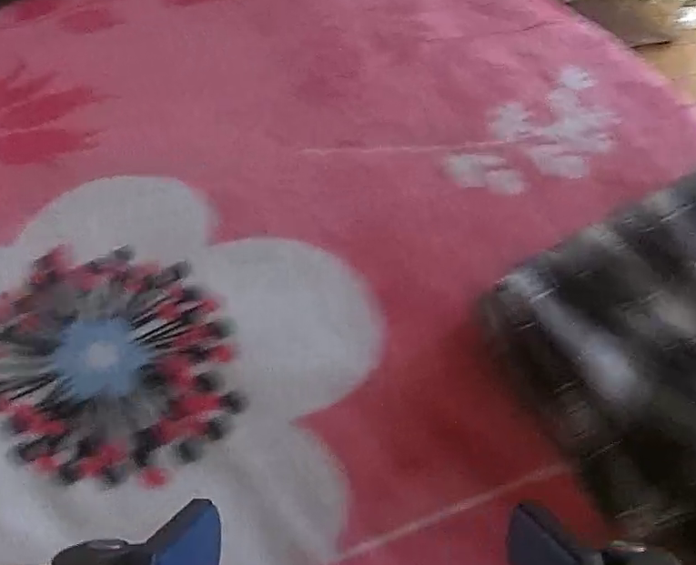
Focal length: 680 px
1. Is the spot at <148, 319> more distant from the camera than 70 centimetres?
No.
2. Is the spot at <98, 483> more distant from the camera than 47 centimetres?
No.
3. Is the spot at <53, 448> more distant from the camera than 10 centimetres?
Yes.
